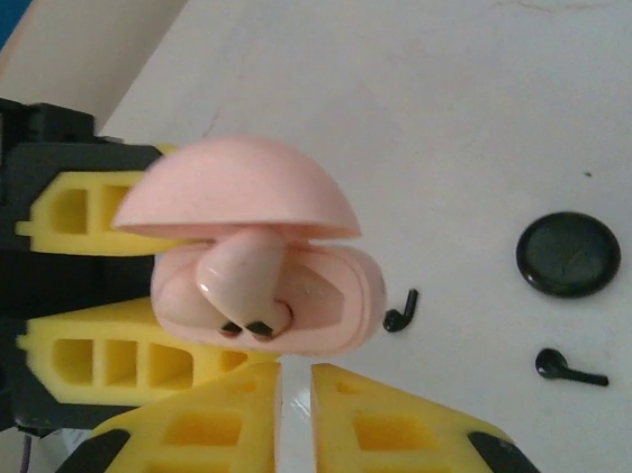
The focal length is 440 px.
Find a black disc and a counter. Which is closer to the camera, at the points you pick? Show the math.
Black disc: pixel (568, 254), depth ≈ 23.8 cm
Counter: pixel (472, 91), depth ≈ 31.8 cm
Depths: 23.8 < 31.8
Closer: black disc
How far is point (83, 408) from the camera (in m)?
0.105
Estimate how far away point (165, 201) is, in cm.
7.1
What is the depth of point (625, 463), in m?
0.212
